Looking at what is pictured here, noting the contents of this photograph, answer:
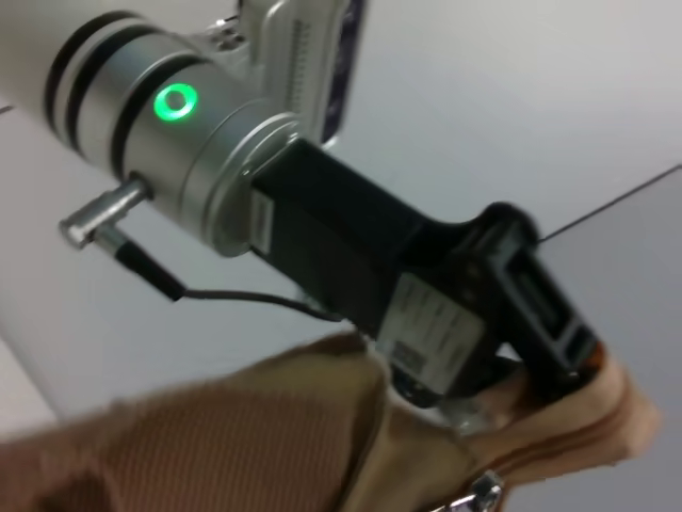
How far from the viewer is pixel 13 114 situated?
24.04 inches

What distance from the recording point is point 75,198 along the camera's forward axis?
66.6 centimetres

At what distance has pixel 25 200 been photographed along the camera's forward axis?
2.128 ft

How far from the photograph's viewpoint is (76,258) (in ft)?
2.260

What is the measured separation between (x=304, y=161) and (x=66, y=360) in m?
0.550

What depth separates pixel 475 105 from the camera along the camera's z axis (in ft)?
2.682

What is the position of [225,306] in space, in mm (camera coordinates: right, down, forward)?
(-148, 59, 777)

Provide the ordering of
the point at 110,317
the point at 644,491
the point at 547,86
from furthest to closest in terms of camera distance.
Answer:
1. the point at 547,86
2. the point at 110,317
3. the point at 644,491

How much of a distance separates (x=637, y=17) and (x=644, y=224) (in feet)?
0.927

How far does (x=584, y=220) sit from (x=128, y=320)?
660 millimetres

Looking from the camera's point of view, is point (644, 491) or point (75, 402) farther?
point (75, 402)

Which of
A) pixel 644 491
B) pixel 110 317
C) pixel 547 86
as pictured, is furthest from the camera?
pixel 547 86

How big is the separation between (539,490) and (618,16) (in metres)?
0.612

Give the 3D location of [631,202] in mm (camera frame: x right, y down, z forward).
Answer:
(426, -83, 978)

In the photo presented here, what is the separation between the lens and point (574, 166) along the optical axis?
36.49 inches

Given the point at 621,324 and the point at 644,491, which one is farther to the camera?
the point at 621,324

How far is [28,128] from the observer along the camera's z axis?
626mm

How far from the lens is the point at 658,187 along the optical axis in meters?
0.989

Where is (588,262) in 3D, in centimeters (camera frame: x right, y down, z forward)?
(33.2, 0.7, 89.8)

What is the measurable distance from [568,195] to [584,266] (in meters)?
0.111

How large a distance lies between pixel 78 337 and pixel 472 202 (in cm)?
51.8

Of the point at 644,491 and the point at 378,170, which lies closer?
the point at 644,491

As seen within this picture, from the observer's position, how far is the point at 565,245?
94.1 centimetres
